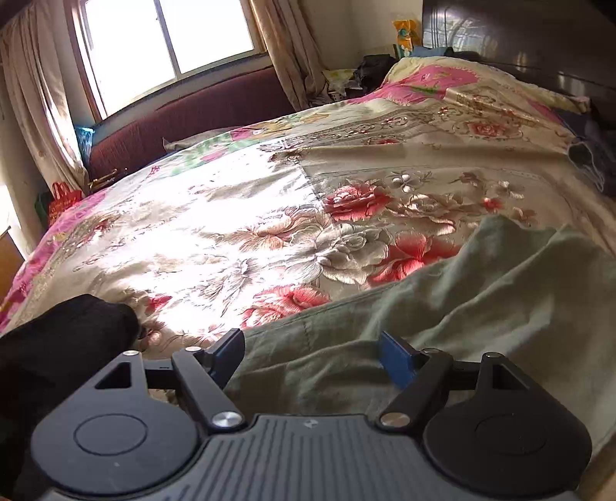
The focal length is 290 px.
How much farther than the floral bedspread seen at x=239, y=231 is the surface at x=471, y=152 from the camera? Round it. Tell me briefly. Around 6 centimeters deeper.
The maroon padded bench seen at x=184, y=119 and the surface at x=330, y=196: which of them is farther from the lens? Answer in a sentence. That would be the maroon padded bench seen at x=184, y=119.
I'm trying to figure out if the surface at x=400, y=197 or the surface at x=442, y=297 is closer to the camera. Which? Tell me briefly. The surface at x=442, y=297.
Identify whichever of the surface at x=537, y=200 and the surface at x=467, y=404 lies farther from the camera. Answer in a sentence. The surface at x=537, y=200 is further.
Tell me the distance between the maroon padded bench seen at x=184, y=119 and the floral bedspread seen at x=239, y=231. Round it. Answer in a sentence. My estimate is 178 centimeters.
distance the surface at x=442, y=297 and the surface at x=400, y=197
Round it. Tell me briefly. Looks like 20 centimeters.
distance from camera to the surface at x=119, y=89? Round it. Answer in a sentence. That's 150 centimeters.
